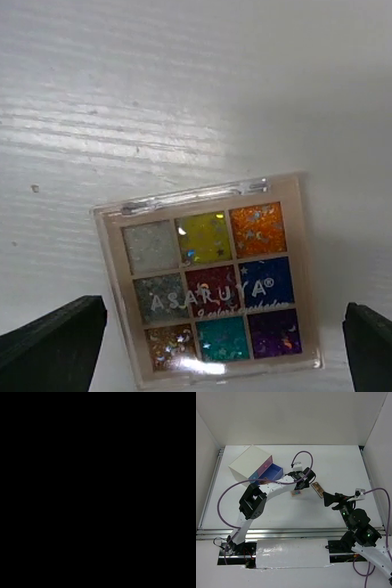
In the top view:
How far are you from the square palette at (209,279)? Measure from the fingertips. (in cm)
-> 1.6 centimetres
